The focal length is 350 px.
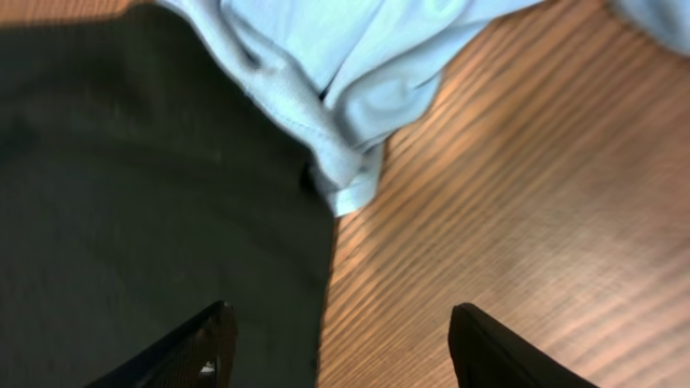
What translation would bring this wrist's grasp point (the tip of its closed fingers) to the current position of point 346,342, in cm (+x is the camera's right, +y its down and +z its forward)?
(0.3, 5.4, 11.2)

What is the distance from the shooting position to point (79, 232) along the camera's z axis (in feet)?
0.804

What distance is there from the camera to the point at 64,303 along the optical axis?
26.9 cm

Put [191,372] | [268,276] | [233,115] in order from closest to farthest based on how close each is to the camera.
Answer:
[191,372], [233,115], [268,276]

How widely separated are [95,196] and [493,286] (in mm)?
252

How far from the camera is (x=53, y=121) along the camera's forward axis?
226 mm

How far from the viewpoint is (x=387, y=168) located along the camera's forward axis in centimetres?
17.5

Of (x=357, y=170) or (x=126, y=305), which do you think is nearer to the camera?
(x=357, y=170)

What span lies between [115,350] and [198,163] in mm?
177

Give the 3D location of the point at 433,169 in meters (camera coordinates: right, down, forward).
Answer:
(0.044, -0.011, 0.169)

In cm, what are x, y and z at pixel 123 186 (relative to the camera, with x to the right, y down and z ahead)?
(-14.0, -0.4, 22.3)

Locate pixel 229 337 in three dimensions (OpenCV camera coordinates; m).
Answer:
(-0.030, 0.038, 0.092)

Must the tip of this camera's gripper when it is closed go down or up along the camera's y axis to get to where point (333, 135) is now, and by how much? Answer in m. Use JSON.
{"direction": "up", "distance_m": 0.062}

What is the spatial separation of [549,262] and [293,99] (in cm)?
14.2

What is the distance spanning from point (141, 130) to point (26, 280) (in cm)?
18.1

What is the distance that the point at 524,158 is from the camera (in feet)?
0.515

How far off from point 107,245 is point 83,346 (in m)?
0.102

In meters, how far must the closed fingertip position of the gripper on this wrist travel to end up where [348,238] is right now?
0.096

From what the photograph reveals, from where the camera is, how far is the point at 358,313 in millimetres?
200

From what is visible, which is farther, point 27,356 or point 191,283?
point 27,356

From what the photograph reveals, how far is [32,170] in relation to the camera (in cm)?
24.2

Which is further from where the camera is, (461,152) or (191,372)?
(461,152)

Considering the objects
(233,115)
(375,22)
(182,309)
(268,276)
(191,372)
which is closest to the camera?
(191,372)

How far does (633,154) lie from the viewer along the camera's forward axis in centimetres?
14.5

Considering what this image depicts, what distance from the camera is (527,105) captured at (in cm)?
15.1

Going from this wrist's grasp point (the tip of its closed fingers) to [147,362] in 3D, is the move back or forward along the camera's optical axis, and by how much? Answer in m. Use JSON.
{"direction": "back", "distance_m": 0.035}

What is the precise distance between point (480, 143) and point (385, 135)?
0.044 metres
